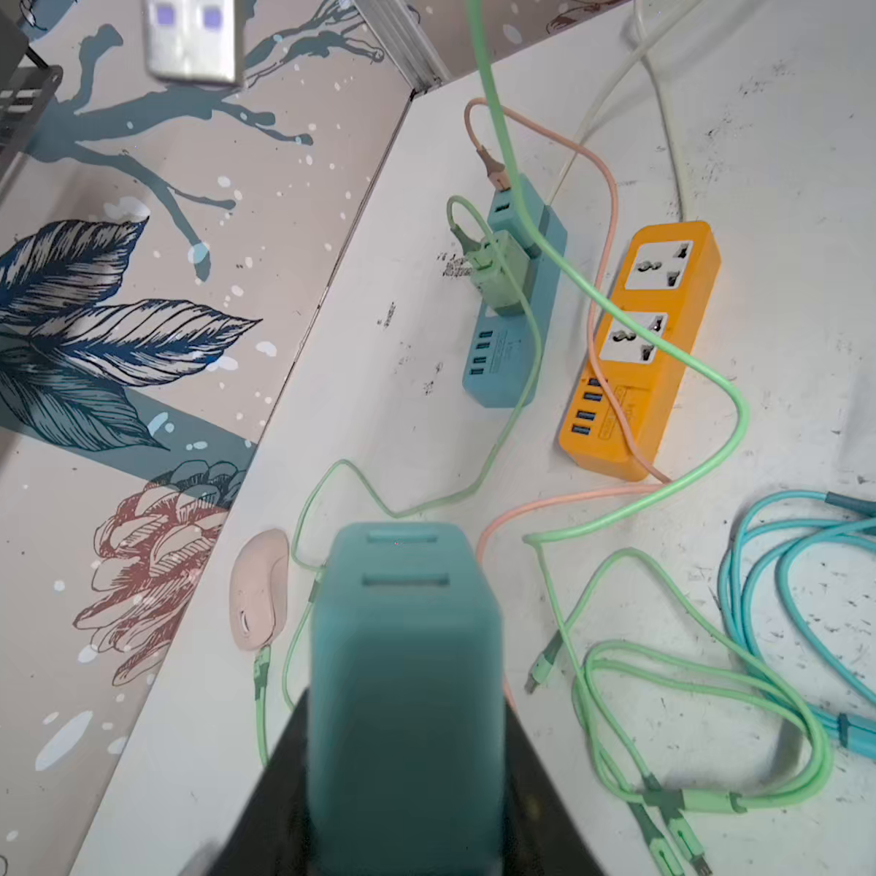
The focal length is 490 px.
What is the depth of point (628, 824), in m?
0.245
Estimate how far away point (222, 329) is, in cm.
61.4
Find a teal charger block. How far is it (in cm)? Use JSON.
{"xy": [406, 707], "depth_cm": 6.3}
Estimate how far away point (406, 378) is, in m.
0.482
